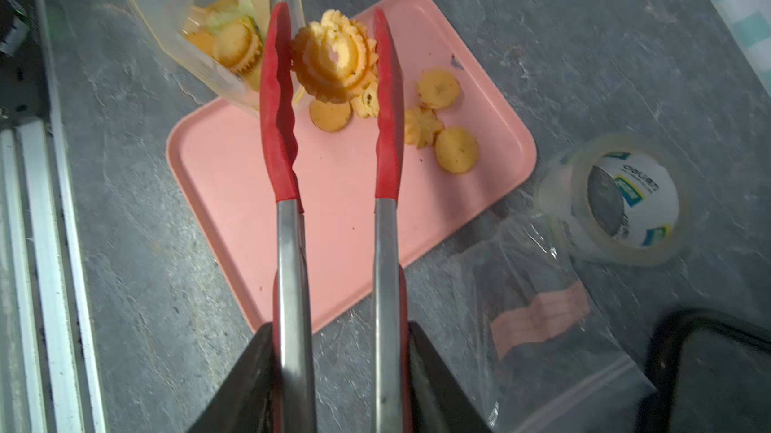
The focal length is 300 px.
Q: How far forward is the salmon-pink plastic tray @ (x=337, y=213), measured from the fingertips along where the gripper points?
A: 0.176 m
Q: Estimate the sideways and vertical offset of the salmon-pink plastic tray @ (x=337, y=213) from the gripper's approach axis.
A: left 0.006 m; down 0.068 m
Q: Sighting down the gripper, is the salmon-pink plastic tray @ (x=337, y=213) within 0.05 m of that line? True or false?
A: false
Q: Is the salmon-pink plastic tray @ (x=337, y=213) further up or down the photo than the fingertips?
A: up
